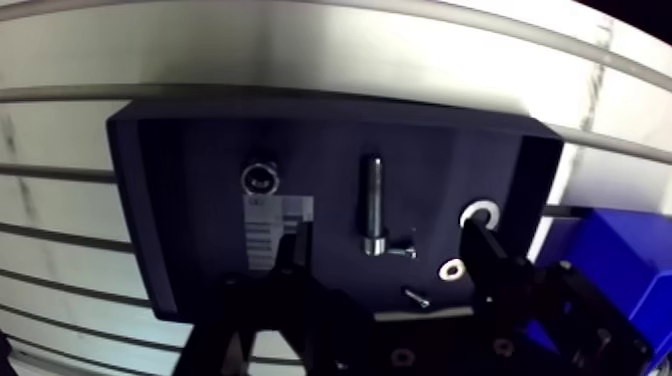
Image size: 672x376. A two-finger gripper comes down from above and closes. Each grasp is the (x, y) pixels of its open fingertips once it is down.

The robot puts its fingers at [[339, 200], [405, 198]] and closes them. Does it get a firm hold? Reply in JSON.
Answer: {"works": true}

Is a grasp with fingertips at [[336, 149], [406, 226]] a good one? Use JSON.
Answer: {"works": false, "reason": "slips"}

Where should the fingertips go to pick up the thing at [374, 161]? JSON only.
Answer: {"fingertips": [[340, 200], [404, 200]]}

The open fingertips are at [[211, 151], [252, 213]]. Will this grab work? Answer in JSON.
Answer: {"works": false, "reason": "slips"}

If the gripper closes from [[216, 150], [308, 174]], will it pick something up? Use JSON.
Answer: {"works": true}

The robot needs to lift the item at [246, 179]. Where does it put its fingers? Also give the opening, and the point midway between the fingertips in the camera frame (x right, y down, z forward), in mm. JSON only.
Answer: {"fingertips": [[219, 157], [301, 182]], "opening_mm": 42, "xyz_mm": [-29, -11, 184]}

